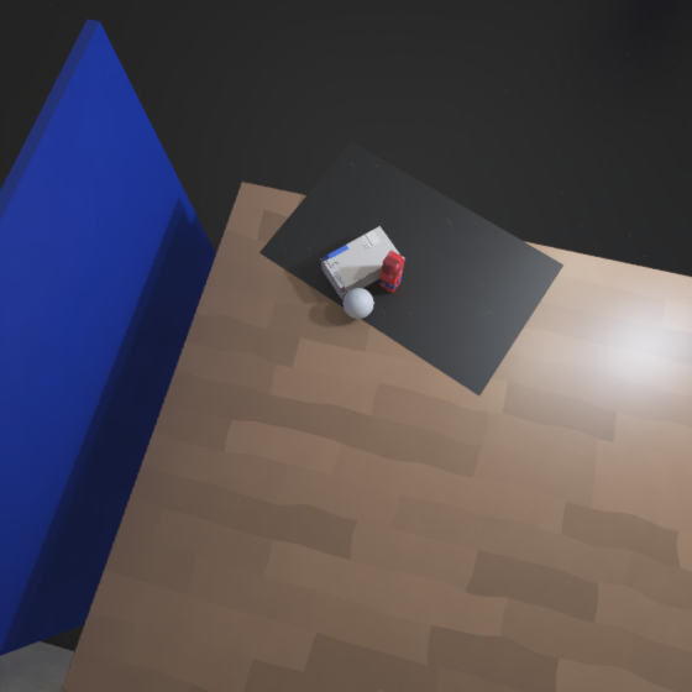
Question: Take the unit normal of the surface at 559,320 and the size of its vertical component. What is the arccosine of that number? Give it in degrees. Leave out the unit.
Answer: 0

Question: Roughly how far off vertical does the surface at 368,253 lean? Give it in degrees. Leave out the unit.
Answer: 90

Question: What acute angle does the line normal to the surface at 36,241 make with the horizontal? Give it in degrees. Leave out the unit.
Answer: 0

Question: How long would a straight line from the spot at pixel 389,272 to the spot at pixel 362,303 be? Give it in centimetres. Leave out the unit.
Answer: 7

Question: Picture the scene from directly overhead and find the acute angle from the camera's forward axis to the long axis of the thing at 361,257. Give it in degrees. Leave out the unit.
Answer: 61

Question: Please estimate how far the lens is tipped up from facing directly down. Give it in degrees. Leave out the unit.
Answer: 18

